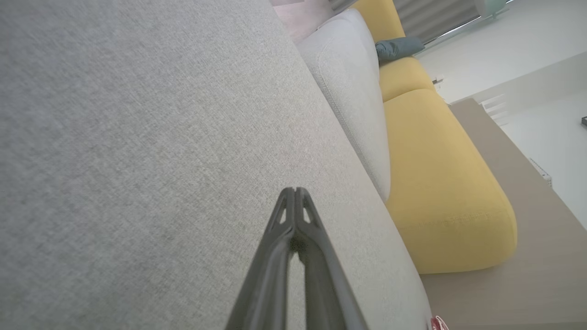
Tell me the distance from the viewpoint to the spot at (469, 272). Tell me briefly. The camera is 30.9 inches from the spot at (469, 272).
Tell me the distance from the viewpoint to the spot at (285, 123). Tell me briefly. The camera is 9.5 inches from the spot at (285, 123).
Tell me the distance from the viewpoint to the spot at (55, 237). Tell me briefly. The camera is 3.5 inches from the spot at (55, 237).
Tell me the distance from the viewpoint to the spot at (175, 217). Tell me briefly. The camera is 5.0 inches from the spot at (175, 217).
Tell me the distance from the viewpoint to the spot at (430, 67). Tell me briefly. The camera is 94.4 inches from the spot at (430, 67).
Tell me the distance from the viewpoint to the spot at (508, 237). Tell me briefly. The camera is 25.9 inches from the spot at (508, 237).
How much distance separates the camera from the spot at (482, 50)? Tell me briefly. Approximately 80.2 inches.
